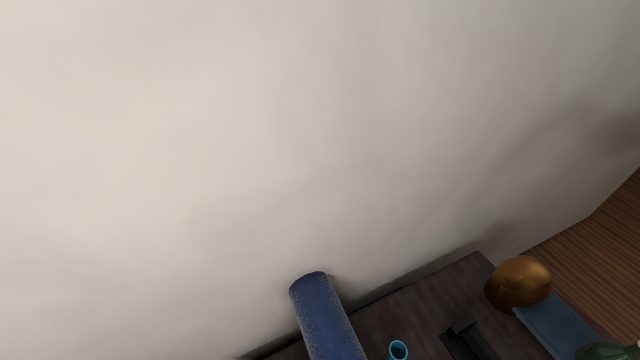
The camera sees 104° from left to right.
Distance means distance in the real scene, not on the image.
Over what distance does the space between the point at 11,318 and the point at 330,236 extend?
65.1 cm

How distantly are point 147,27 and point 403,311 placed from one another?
3.481 feet

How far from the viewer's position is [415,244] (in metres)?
1.000

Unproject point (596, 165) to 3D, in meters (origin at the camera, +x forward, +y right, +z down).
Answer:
(1.324, 1.450, -0.076)

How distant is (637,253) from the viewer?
1.860 m

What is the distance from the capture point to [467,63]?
52.4cm

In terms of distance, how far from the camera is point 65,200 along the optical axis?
37.2cm

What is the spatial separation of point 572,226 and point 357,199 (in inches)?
96.06

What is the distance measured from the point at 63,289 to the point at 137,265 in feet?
0.397

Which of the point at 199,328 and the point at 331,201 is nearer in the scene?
the point at 331,201

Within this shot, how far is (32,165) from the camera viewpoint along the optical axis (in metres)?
0.329

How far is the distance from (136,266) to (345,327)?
20.83 inches

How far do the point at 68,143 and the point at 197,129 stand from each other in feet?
0.508

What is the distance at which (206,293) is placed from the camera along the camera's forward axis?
2.125ft

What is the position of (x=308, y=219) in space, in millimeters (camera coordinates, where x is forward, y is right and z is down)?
(630, -29, 99)

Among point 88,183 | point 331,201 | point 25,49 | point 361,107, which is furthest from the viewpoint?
point 331,201

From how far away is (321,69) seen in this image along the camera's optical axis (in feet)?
1.331

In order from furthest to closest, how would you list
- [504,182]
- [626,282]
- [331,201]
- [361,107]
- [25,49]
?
1. [626,282]
2. [504,182]
3. [331,201]
4. [361,107]
5. [25,49]

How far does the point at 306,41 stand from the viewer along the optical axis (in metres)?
0.370

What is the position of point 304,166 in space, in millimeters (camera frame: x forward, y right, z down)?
(517, -32, -28)

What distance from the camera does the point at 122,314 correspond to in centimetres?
57.0

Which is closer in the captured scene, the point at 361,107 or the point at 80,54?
the point at 80,54

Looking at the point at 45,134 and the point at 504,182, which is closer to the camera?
the point at 45,134
